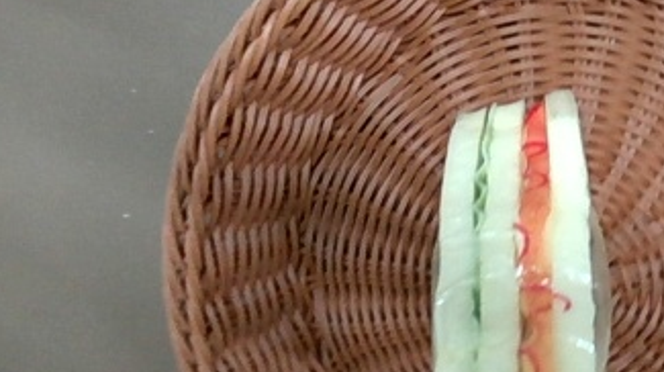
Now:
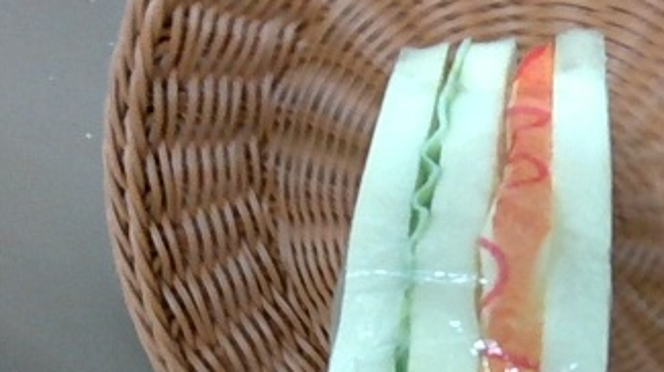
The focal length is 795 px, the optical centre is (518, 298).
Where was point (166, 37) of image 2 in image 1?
[227, 134]
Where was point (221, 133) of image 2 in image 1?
[267, 215]
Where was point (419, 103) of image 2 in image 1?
[504, 202]
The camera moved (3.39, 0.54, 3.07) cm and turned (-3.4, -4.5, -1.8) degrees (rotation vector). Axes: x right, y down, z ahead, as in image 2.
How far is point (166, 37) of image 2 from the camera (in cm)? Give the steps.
In image 1: (227, 134)
Lens distortion: small
Without the rotation = (227, 134) rotated by (3.4, 4.5, 1.8) degrees = (298, 81)
Shift in x = 298 - 166 = 132 px
Pixels from centre = 298 - 518 = -220 px
Depth = (focal length · move right - pixels from centre · move ahead) / shift = (795 · 3.39 - (-220) · 3.07) / 132 = (2695.05 - (-675.4)) / 132 = 3370.45 / 132 = 25.5 cm
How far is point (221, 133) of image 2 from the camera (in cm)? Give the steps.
In image 1: (267, 215)
Lens distortion: small
Without the rotation = (267, 215) rotated by (3.4, 4.5, 1.8) degrees = (336, 162)
Shift in x = 336 - 221 = 115 px
Pixels from centre = 336 - 518 = -182 px
Depth = (focal length · move right - pixels from centre · move ahead) / shift = (795 · 3.39 - (-182) · 3.07) / 115 = (2695.05 - (-558.74)) / 115 = 3253.79 / 115 = 28.3 cm
